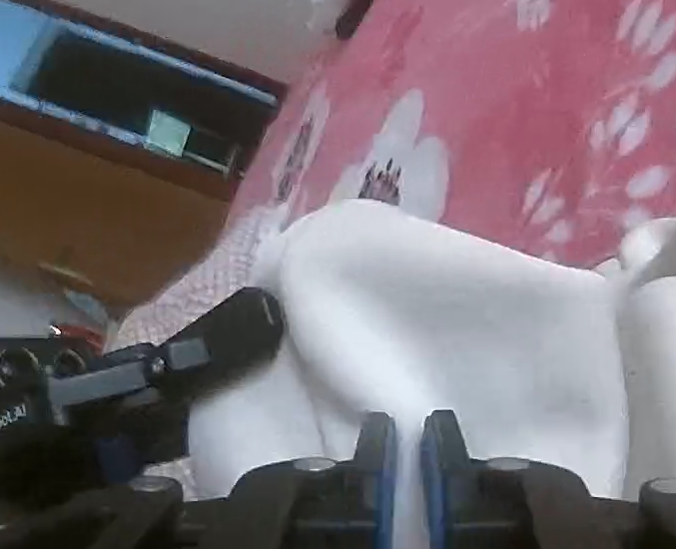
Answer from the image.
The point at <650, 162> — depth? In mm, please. Roughly 234 mm from the viewpoint.
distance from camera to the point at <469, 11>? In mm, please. Looks like 474 mm.
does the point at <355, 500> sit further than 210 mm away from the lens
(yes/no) No
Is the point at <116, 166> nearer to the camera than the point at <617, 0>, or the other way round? The point at <617, 0>.
